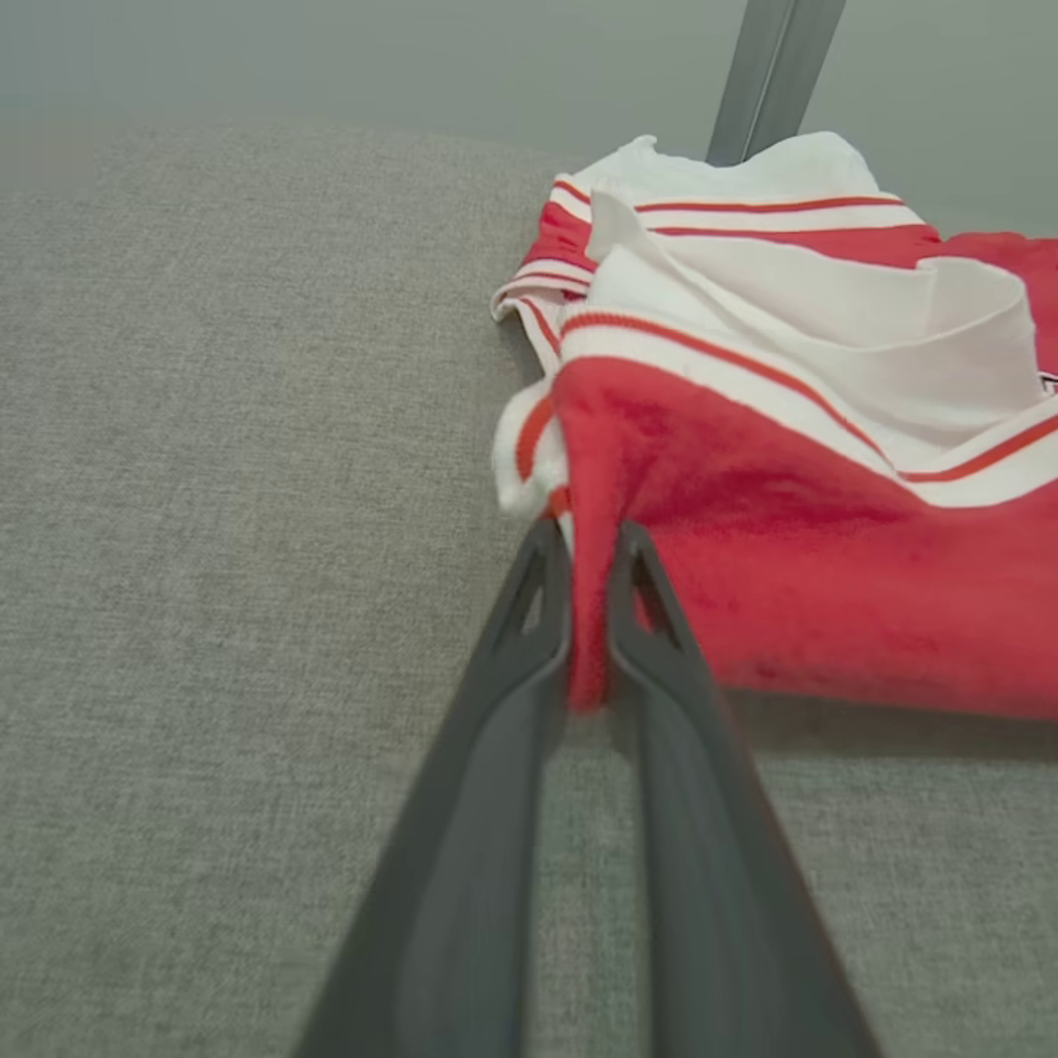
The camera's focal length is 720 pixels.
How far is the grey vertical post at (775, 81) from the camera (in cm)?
60.0
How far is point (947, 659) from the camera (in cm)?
14.2
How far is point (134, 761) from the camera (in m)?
0.139
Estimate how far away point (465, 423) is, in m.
0.204
